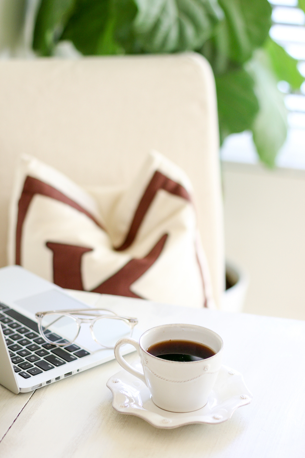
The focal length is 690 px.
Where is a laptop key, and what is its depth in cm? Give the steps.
Location: (22, 319)
Edge pixels: (6, 310), (38, 331)
Size in the image = √((38 - 6)² + (331 - 310)²) = 38 px
Real size ≈ 5.7 cm
Depth = focal length · real size / size in the image = 690 · 5.7 / 38 = 103.5 cm
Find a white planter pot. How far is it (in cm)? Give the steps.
Location: (234, 289)
Edge pixels: (232, 311), (236, 265)
Size in the image = √((236 - 232)² + (311 - 265)²) = 46 px
Real size ≈ 13.4 cm
Depth = focal length · real size / size in the image = 690 · 13.4 / 46 = 201.0 cm
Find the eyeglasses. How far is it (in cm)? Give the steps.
Location: (72, 322)
Edge pixels: (38, 324), (134, 326)
Size in the image = √((134 - 38)² + (326 - 324)²) = 96 px
Real size ≈ 14.0 cm
Depth = focal length · real size / size in the image = 690 · 14.0 / 96 = 100.6 cm
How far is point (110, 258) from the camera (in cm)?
134.6
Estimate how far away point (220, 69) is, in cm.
196.6
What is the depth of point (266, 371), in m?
0.940
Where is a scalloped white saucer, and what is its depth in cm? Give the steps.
Location: (160, 418)
Edge pixels: (112, 400), (251, 400)
Size in the image = 251 - 112 = 139 px
Real size ≈ 17.1 cm
Depth = focal length · real size / size in the image = 690 · 17.1 / 139 = 84.9 cm
